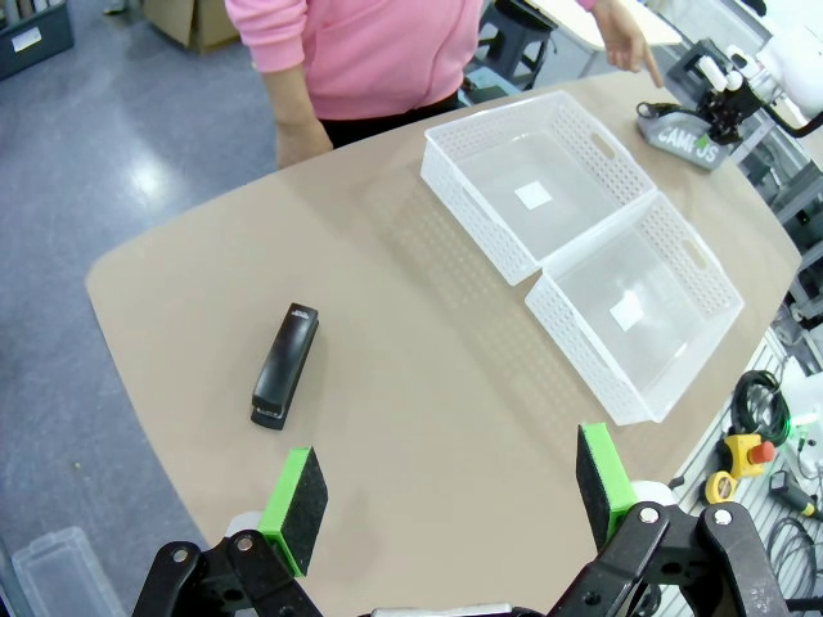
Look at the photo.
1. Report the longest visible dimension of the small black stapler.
Best guess, 122 mm.
